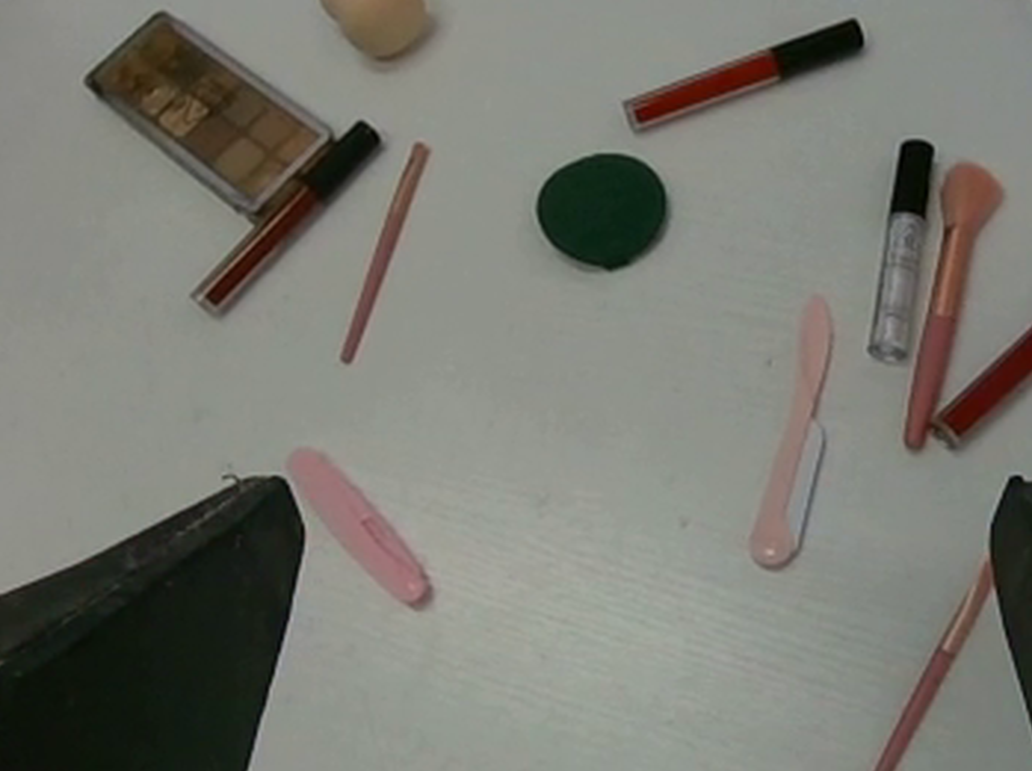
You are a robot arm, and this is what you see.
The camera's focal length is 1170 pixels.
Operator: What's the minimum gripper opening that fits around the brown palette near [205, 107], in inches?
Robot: 2.0 in, roughly.
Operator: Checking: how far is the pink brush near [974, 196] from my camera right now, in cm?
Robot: Looks like 43.9 cm.
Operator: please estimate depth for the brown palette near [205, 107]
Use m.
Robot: Close to 0.520 m.
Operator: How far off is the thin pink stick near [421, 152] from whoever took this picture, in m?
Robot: 0.498 m, roughly.
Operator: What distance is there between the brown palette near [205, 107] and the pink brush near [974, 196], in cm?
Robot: approx 33.4 cm
